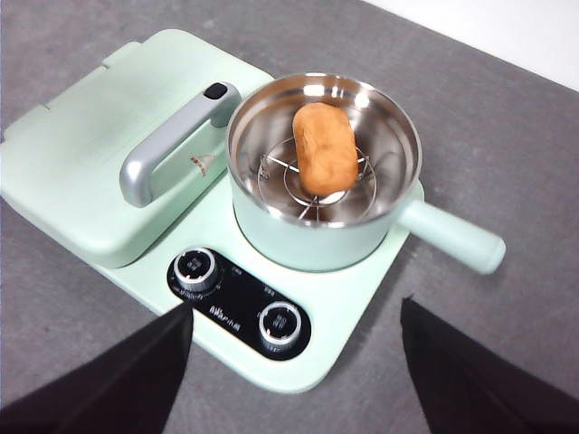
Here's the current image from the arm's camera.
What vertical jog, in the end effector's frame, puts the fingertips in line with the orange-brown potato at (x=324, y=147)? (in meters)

0.005 up

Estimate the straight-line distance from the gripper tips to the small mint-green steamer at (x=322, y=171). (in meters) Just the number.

0.210

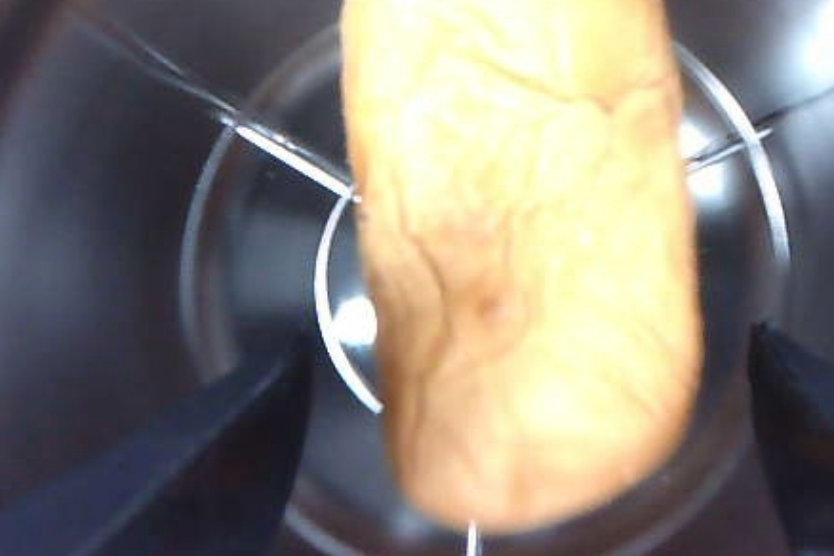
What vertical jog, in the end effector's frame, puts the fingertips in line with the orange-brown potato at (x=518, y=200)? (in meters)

0.028 up

